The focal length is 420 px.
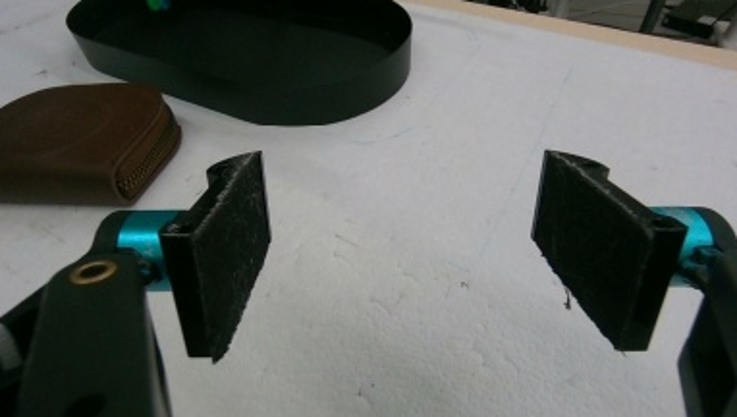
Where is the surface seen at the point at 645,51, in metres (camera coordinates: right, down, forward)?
(0.209, -0.119, 0.313)

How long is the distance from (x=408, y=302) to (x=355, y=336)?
0.087 feet

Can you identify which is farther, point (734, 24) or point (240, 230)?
point (734, 24)

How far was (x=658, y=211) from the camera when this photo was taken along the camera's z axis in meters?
0.084

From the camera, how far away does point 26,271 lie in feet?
0.648

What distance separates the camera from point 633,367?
0.153m

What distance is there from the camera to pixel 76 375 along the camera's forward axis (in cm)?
5.1

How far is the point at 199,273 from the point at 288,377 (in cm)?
9.8

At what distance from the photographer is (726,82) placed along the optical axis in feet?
0.911

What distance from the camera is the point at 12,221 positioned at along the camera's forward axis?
221mm

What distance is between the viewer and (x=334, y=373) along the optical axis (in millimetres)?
158

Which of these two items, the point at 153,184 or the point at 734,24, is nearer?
the point at 153,184

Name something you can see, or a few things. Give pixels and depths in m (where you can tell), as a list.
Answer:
- black oval tray (375, 66)
- brown leather pouch (66, 145): 0.219 m

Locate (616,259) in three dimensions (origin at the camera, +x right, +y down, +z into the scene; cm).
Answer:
(4.8, 1.0, 8.1)

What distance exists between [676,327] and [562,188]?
110 mm

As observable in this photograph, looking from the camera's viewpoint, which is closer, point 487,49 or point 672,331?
point 672,331

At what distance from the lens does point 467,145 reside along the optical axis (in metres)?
0.244

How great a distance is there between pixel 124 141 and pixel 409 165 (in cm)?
15.4
